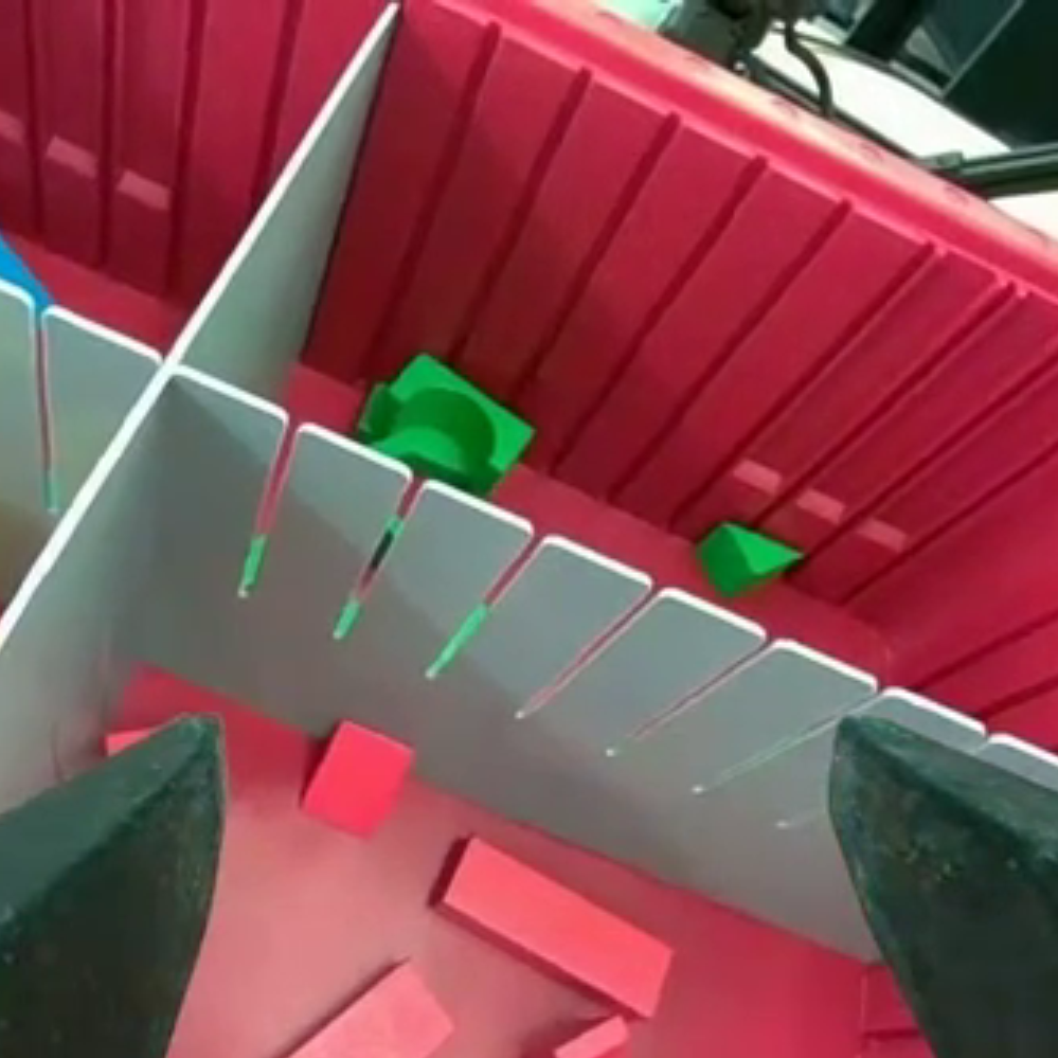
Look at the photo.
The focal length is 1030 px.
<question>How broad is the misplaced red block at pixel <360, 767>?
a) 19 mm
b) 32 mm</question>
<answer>b</answer>
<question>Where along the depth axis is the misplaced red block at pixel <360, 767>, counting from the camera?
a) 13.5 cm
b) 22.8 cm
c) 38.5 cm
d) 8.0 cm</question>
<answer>c</answer>
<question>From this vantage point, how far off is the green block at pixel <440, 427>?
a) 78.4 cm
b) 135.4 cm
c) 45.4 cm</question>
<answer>c</answer>
